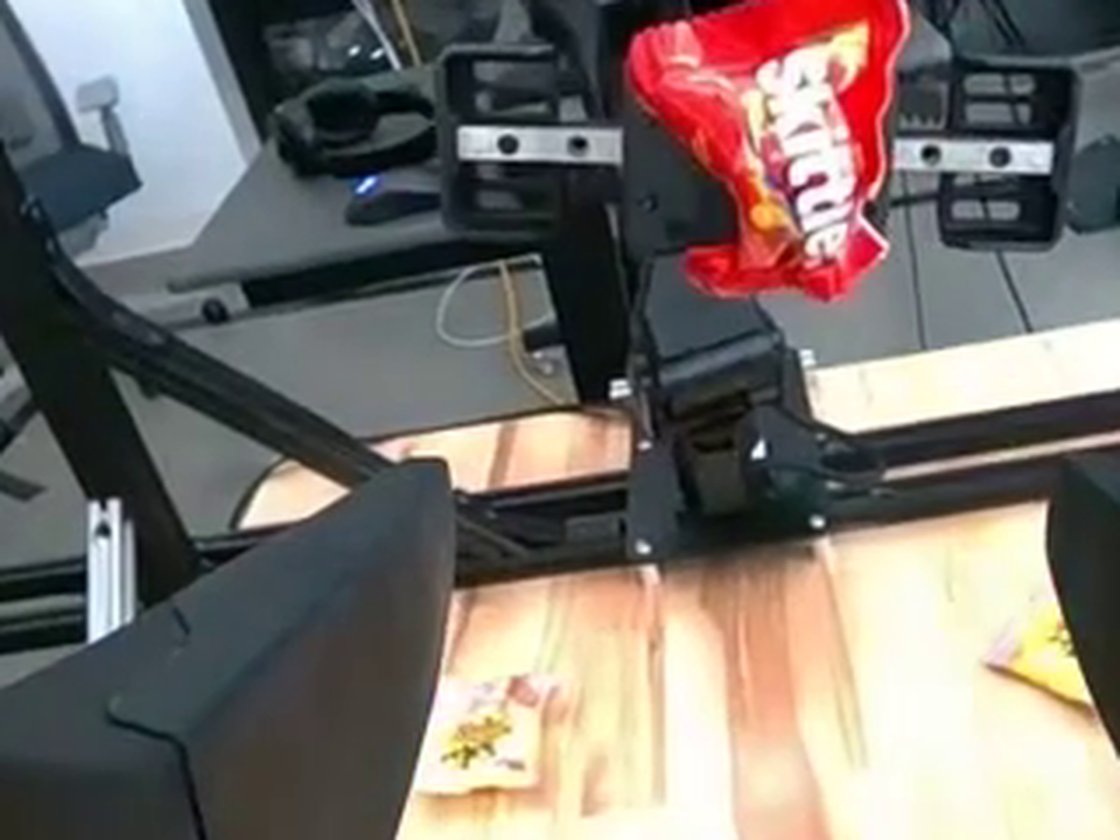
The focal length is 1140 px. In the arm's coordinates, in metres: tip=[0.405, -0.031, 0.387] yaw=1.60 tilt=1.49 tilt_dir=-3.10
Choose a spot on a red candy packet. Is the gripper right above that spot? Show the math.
Red candy packet: pixel (757, 78)
Going straight down, the gripper lands: below the image
Offset right in the image: about 0.012 m
Offset up in the image: about 0.159 m
Image right, in the arm's axes = (cos(yaw), sin(yaw)) = (cos(1.60), sin(1.60)) = (-0.029, 1.000)
Image up, in the arm's axes = (-sin(yaw), cos(yaw)) = (-1.000, -0.029)
Move = offset right * image right + offset up * image up = 0.012 * (-0.029, 1.000) + 0.159 * (-1.000, -0.029) = (-0.159, 0.007) m
New position = tip + move = (0.405, -0.031) + (-0.159, 0.007) = (0.246, -0.024) m
Distance to move = sqrt((-0.159)^2 + 0.007^2) = 0.159 m
Lined up (within 0.02 m)? 0.159 >= 0.02, so no
